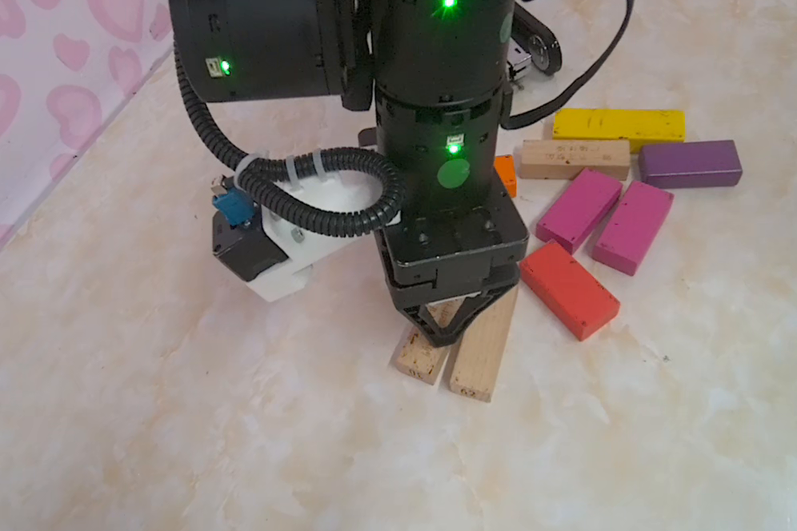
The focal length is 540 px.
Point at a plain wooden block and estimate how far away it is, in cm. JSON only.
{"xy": [547, 157], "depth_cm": 39.5}
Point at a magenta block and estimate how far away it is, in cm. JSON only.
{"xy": [574, 217], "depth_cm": 36.2}
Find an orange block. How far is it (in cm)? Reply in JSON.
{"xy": [563, 284], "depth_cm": 33.9}
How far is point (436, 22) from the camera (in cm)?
16.6
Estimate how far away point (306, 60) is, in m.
0.180
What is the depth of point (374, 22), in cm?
18.0
